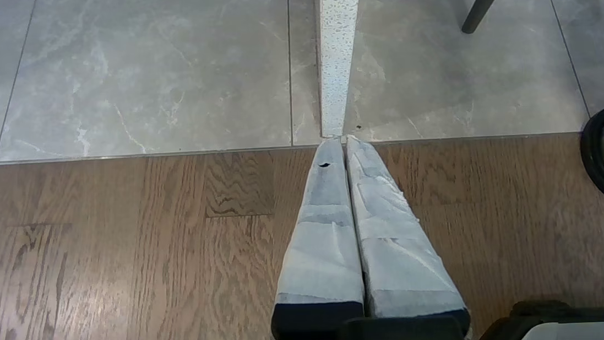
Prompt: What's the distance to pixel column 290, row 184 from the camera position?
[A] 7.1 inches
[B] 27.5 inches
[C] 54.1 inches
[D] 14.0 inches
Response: B

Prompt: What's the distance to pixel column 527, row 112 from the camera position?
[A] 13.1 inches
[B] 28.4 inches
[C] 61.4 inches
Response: B

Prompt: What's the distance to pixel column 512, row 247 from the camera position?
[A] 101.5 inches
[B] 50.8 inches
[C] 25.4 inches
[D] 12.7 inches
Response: C

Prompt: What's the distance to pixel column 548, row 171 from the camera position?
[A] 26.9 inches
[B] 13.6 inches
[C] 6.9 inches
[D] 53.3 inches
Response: A

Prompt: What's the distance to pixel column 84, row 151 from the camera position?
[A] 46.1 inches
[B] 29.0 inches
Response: B

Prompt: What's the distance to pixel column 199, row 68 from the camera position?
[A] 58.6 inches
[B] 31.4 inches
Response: B

